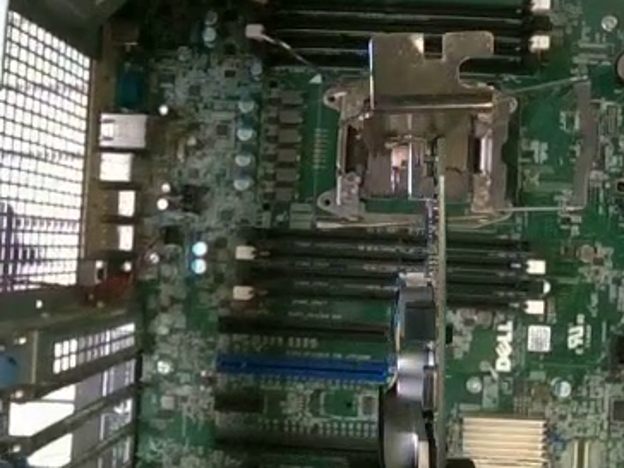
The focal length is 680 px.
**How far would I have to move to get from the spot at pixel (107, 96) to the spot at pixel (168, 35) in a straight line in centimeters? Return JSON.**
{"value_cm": 4.9}

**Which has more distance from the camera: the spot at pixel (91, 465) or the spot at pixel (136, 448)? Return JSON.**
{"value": "spot at pixel (136, 448)"}

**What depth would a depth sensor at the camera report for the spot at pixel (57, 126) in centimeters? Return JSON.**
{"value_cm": 30.2}

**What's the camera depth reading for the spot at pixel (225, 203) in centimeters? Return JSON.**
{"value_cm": 36.6}

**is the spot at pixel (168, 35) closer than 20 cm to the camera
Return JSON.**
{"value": false}

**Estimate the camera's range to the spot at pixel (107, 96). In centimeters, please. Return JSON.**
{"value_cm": 35.9}

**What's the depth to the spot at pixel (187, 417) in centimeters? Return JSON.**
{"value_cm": 36.7}

